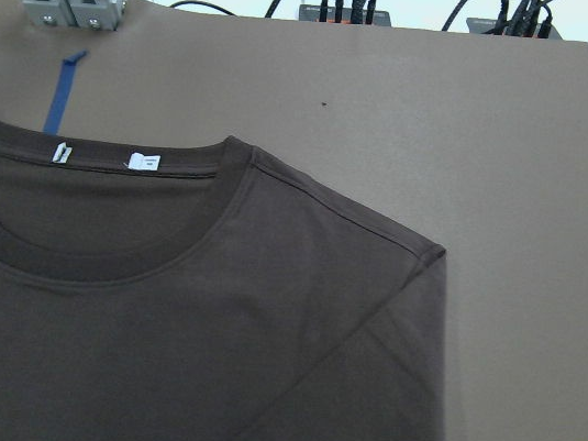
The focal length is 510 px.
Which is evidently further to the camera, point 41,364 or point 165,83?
point 165,83

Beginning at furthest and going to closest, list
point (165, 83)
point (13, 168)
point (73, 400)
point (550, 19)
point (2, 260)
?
point (550, 19) > point (165, 83) > point (13, 168) > point (2, 260) > point (73, 400)

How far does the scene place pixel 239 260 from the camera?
316 millimetres

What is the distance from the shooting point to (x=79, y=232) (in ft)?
1.043

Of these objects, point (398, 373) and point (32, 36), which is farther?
point (32, 36)

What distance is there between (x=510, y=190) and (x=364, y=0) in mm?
245

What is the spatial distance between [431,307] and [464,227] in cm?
6.2

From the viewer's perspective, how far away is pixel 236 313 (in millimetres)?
302

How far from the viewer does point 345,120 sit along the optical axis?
365mm

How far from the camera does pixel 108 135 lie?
1.142 ft

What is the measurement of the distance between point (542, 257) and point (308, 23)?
0.801ft

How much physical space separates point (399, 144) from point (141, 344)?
0.215 m

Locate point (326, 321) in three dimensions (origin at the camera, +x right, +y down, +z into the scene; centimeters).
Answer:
(2.0, 6.0, 30.3)

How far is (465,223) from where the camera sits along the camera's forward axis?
336mm

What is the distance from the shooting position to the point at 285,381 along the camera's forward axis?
0.945 feet

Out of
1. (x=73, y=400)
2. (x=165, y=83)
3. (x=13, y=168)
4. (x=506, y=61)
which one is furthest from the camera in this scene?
(x=506, y=61)

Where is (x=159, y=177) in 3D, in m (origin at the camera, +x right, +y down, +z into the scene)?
(-0.089, -0.028, 0.336)

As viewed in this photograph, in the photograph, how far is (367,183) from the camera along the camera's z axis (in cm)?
34.5

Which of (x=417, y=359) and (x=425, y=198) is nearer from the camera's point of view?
(x=417, y=359)

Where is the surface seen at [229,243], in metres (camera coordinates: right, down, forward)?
(-0.041, 0.015, 0.320)

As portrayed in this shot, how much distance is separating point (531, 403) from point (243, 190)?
0.215 m

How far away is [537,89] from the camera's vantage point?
38.7 cm

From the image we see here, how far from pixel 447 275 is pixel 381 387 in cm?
8.3
